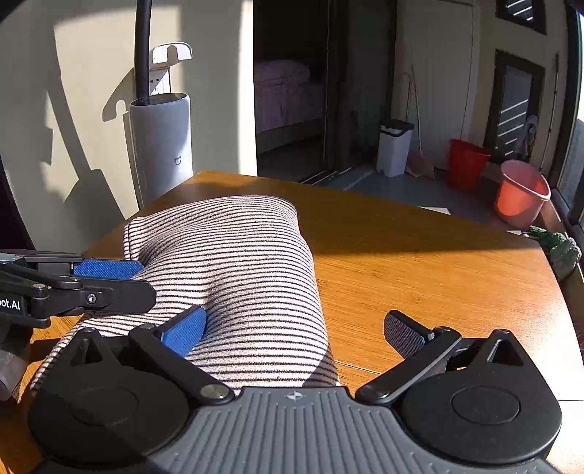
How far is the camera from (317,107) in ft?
6.708

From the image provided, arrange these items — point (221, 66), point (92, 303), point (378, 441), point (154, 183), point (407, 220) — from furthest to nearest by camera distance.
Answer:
point (221, 66) → point (154, 183) → point (407, 220) → point (92, 303) → point (378, 441)

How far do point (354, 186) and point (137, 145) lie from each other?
150.2 cm

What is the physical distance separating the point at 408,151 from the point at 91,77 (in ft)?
6.874

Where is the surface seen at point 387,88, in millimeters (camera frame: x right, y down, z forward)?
(749, -1294, 1845)

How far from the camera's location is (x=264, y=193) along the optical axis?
16.04 inches

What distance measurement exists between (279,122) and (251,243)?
6.189ft

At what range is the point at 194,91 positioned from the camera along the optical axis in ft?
2.053

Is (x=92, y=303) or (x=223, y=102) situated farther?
(x=223, y=102)

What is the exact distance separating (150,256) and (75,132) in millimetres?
502

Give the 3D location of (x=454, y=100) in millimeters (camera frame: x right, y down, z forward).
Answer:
(1233, -1138, 1614)

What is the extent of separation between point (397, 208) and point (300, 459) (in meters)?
0.378

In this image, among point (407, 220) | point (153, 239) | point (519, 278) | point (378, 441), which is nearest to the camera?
point (378, 441)

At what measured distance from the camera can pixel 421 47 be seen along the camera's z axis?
1.519m

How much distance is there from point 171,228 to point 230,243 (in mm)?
64

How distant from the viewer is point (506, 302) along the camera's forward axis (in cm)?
21.7

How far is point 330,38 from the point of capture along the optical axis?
116.2cm

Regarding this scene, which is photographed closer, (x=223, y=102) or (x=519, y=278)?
(x=519, y=278)

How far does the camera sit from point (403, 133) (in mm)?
1666

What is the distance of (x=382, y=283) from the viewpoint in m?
0.252

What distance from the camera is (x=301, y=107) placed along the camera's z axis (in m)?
1.930

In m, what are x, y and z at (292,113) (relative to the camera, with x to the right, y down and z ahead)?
(-0.019, -1.016, 1.886)
